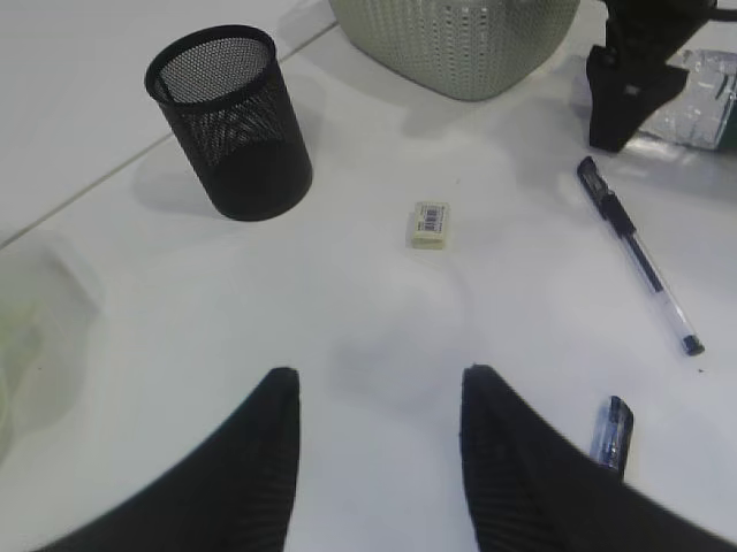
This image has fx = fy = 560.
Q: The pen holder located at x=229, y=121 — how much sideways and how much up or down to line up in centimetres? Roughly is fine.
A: Left 9 cm and up 3 cm
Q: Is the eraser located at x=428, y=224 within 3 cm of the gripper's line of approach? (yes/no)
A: No
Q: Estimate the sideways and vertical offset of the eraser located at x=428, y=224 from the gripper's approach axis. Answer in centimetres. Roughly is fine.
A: Right 3 cm and down 4 cm
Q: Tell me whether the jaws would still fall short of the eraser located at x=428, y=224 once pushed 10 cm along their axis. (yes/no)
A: Yes
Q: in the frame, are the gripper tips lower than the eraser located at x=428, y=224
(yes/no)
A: Yes
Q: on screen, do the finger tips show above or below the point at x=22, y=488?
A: Above
